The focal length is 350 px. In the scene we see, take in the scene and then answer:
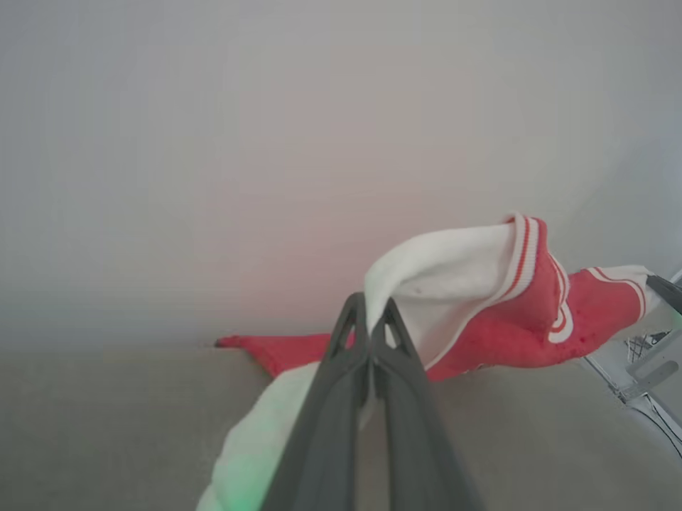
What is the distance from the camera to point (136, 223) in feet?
1.016

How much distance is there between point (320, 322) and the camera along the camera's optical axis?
1.536 ft

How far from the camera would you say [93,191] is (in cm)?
28.3

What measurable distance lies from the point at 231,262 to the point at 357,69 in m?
0.218

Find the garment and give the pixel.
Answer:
(525, 320)

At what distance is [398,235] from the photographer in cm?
41.8

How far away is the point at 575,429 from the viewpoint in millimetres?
443

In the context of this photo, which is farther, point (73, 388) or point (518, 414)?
point (518, 414)

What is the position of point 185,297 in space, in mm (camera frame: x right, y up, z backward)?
(-158, -42, -375)

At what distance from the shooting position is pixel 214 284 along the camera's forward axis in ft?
1.231

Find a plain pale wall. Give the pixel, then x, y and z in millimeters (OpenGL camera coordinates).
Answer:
(276, 143), at (-55, 96, -301)

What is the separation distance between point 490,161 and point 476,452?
12.41 inches

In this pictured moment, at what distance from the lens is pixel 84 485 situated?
8.01 inches

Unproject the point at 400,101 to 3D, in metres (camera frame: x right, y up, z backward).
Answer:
(0.054, 0.142, -0.313)

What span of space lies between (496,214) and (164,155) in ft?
1.285

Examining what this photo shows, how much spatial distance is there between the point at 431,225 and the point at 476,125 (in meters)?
0.126

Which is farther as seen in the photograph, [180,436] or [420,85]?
[420,85]

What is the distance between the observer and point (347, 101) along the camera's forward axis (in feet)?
0.973

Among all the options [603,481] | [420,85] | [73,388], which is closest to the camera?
[73,388]
